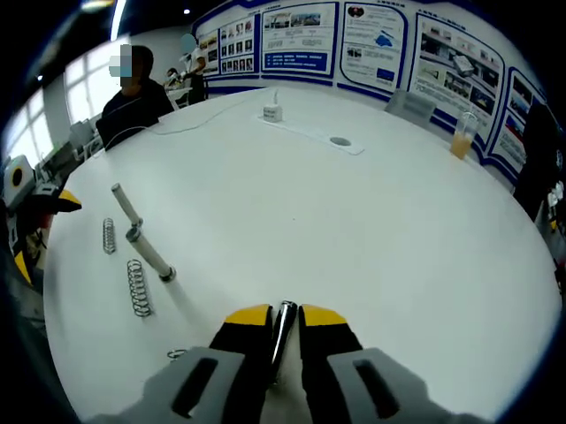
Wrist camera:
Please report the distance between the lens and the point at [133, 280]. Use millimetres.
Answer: About 122 millimetres from the camera.
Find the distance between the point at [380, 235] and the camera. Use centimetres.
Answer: It's 17.0 centimetres away.
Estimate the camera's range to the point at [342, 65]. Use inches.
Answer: Approximately 56.0 inches.
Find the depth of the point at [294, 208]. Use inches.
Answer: It's roughly 7.5 inches from the lens.
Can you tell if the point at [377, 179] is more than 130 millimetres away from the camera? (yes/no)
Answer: Yes
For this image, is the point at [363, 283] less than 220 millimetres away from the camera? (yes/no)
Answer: Yes
